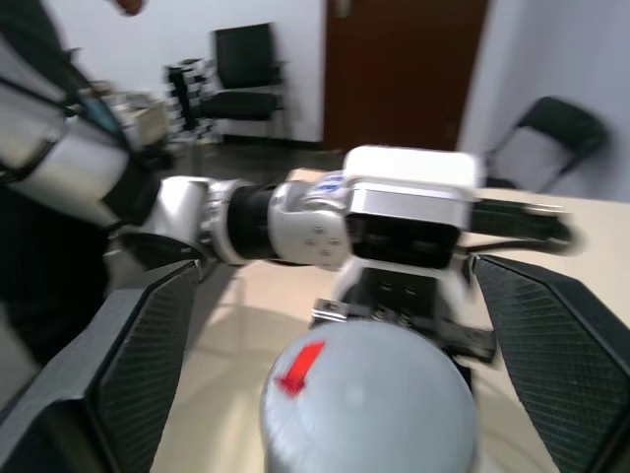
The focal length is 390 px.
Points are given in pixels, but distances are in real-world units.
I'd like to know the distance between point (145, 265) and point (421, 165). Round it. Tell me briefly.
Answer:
It comes to 10 inches.
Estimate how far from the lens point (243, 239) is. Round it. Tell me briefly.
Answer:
Somewhere near 11 inches.
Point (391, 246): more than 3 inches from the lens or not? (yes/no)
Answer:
Yes.
